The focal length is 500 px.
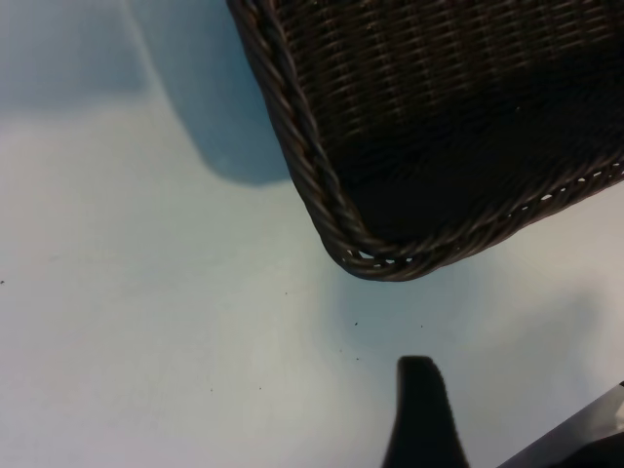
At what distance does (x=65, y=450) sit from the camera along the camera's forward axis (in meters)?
0.351

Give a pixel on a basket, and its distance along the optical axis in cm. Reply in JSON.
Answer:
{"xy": [336, 219], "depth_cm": 25.0}

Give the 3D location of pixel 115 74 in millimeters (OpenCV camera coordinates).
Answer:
(-124, -90, 311)

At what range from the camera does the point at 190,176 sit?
13.33 inches

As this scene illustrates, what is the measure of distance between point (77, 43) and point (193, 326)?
0.198m

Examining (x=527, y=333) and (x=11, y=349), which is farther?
(x=527, y=333)

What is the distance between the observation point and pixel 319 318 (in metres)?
0.395

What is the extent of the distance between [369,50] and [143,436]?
315mm

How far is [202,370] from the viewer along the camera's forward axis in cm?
37.2

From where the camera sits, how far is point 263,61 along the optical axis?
224 millimetres

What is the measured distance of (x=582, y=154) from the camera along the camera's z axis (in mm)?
295

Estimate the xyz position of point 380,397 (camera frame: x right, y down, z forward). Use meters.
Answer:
(0.053, 0.151, 0.432)

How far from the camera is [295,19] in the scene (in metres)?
0.316

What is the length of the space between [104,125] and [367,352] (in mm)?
262

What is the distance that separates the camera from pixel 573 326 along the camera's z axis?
493 millimetres

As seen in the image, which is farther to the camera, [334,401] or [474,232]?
[334,401]

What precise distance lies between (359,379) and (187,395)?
139mm
